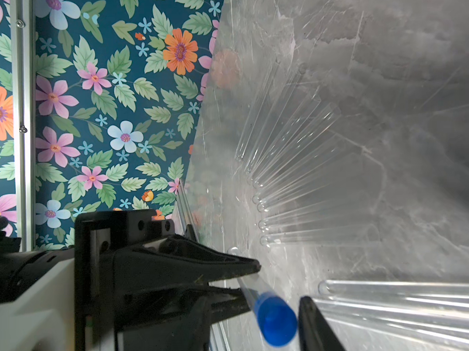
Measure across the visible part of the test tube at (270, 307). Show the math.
Physical span ~ 1.4 cm
Endpoints: (254, 315), (284, 301)
Apparent span = sqrt((284 - 254)**2 + (315 - 301)**2) = 33 px
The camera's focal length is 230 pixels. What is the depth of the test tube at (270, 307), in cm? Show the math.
Depth = focal length * physical span / apparent span = 230 * 1.4 / 33 = 9.8 cm
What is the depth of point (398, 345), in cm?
14.7
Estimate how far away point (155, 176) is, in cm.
72.8
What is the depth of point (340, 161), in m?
0.202
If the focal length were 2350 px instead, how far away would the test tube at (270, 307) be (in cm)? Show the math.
Depth = focal length * physical span / apparent span = 2350 * 1.4 / 33 = 99.7 cm
